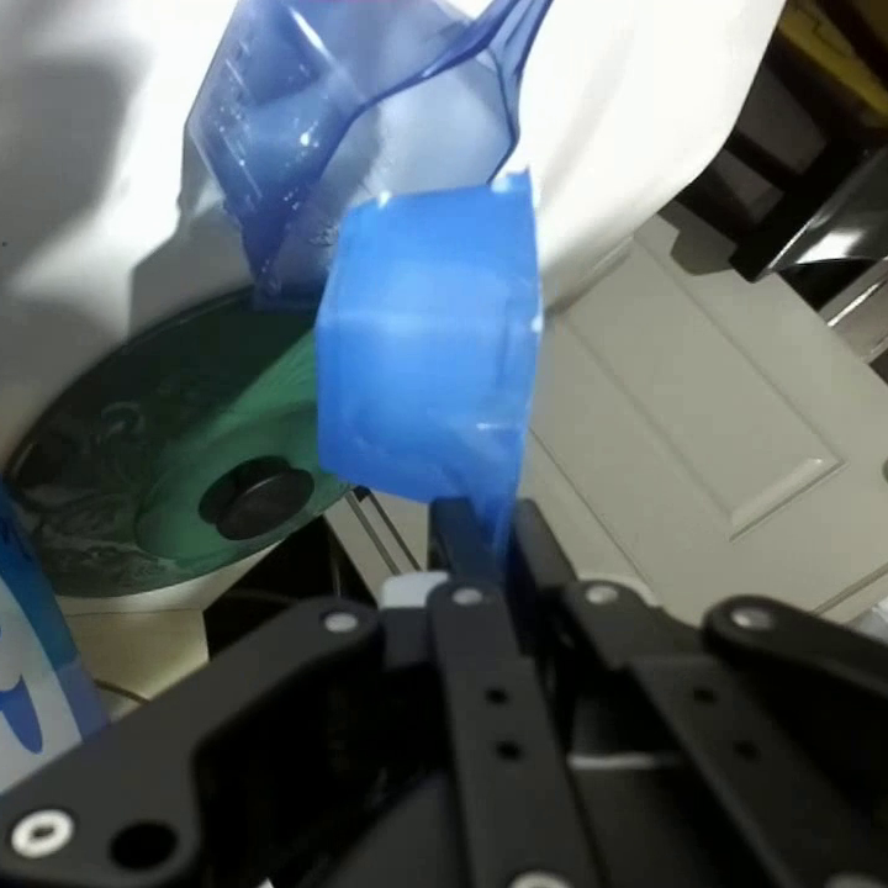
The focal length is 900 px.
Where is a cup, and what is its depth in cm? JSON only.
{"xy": [369, 111], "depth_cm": 22.4}
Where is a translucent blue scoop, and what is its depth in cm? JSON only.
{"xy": [429, 345], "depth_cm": 15.9}
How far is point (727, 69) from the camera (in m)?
0.435
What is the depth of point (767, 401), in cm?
141.1
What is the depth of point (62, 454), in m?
0.368
